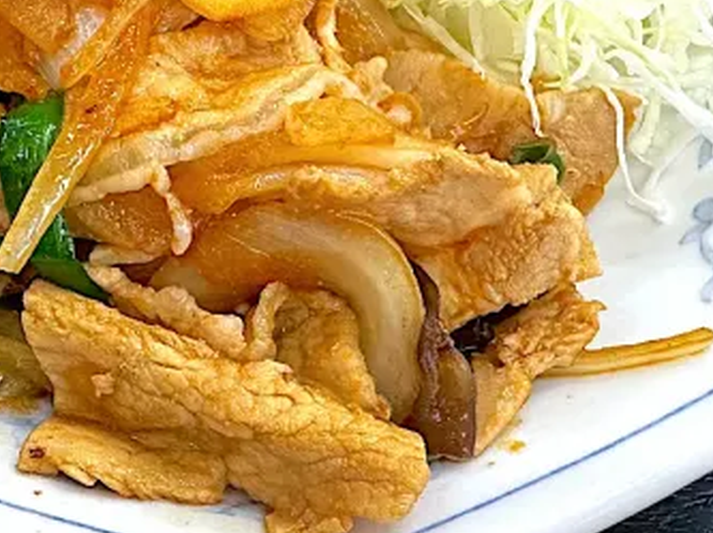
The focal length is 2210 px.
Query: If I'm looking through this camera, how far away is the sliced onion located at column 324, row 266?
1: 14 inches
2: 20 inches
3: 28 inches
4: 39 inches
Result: 1: 14 inches
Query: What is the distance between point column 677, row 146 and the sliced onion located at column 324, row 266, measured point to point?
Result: 3 inches
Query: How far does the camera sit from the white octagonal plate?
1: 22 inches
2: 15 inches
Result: 2: 15 inches
